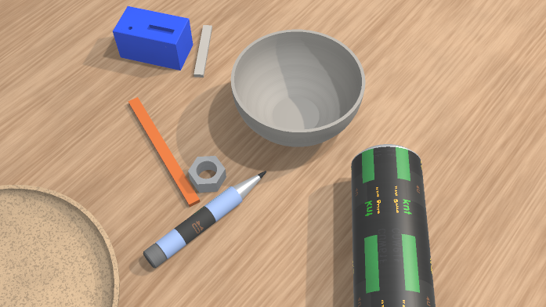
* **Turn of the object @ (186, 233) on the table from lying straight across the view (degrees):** 42 degrees
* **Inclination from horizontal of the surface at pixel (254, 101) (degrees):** 42 degrees
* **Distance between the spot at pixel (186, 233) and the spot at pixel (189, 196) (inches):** 1.5 inches
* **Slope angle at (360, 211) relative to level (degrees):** 58 degrees
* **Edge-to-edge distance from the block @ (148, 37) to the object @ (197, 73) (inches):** 0.3 inches
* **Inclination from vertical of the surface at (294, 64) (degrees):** 38 degrees
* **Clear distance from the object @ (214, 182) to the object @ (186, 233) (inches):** 0.3 inches
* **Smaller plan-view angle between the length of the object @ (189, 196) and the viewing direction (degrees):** 31 degrees
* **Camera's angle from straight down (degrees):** 33 degrees
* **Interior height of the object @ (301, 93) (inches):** 2.0 inches
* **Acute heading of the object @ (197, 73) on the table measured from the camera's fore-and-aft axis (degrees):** 4 degrees
